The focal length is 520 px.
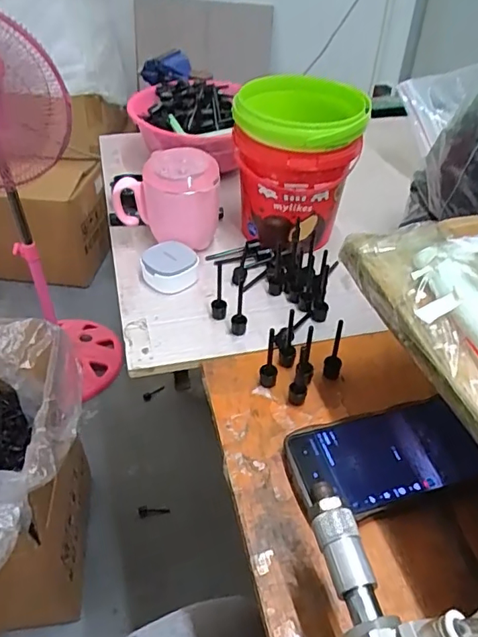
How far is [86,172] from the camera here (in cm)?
150.0

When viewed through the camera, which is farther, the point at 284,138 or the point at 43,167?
the point at 43,167

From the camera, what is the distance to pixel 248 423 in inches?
16.52

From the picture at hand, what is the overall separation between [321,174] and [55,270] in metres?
1.246

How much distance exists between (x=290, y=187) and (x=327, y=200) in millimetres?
49

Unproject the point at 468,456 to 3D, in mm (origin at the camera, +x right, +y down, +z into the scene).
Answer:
(168, 101, 378)

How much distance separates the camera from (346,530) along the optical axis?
0.280m

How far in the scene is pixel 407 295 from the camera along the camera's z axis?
0.329 m

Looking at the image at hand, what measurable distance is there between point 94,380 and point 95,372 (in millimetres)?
21

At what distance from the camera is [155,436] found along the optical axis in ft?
4.130

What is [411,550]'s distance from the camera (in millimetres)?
345

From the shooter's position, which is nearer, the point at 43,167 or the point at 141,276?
the point at 141,276

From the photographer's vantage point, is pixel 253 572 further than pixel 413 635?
Yes

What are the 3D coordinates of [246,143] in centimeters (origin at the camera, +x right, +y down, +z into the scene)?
(0.8, -17.5, 52.6)

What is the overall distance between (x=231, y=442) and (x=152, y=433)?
90.0 centimetres

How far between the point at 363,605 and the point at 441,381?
0.414 ft

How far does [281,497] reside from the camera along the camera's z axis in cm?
37.2

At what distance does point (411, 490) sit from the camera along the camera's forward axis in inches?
14.43

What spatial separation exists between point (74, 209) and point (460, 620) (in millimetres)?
1387

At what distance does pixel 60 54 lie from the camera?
1412 mm

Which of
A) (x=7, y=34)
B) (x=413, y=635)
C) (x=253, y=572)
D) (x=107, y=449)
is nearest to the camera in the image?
(x=413, y=635)

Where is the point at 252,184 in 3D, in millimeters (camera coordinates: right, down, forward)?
(14, -139, 544)

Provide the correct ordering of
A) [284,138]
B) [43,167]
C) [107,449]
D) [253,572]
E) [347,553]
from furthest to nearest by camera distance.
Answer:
[107,449] → [43,167] → [284,138] → [253,572] → [347,553]
